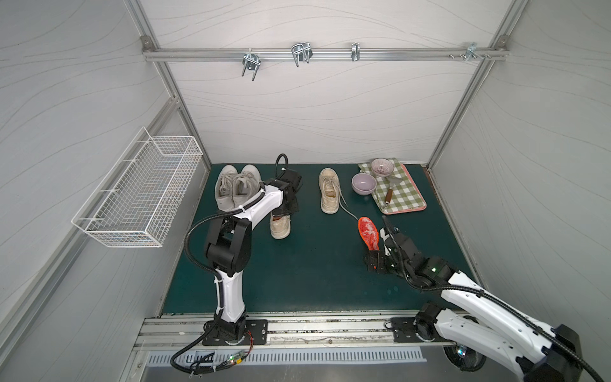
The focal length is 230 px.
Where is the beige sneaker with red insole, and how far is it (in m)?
(328, 178), 1.079 m
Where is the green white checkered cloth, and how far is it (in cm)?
(400, 197), 109.6 cm
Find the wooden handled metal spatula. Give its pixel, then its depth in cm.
(393, 181), 113.6 cm
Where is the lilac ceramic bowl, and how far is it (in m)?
(363, 183), 1.125 m
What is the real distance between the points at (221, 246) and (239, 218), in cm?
7.4
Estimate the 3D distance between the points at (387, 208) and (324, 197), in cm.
29.2
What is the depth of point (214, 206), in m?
1.023
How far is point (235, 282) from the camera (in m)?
0.577
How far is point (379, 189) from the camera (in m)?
1.134
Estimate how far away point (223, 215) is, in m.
0.510
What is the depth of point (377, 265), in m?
0.703
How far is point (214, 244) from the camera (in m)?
0.529
